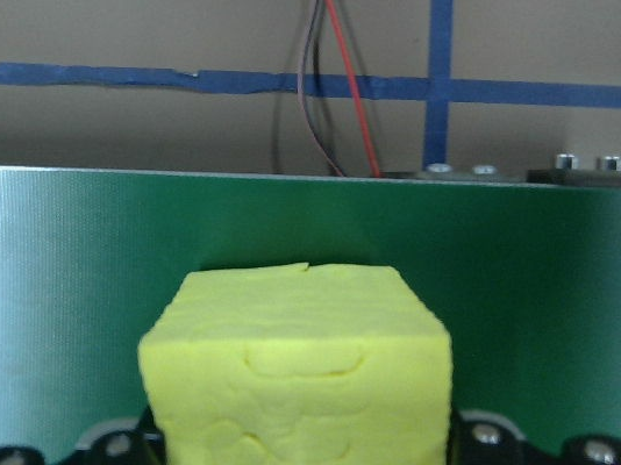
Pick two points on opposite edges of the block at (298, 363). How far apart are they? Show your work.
True size ~ 6.5 cm
Endpoints: (138, 363), (451, 363)
Size in the image = 451 - 138 = 313 px
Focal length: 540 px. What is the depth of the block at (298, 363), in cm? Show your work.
Distance from the camera = focal length * true size / size in the image = 540 * 6.5 / 313 = 11.2 cm
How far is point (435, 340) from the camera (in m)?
0.110
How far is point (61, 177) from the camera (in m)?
0.166
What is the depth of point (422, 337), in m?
0.110
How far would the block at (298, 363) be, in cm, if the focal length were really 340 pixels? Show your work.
Distance from the camera = focal length * true size / size in the image = 340 * 6.5 / 313 = 7.1 cm
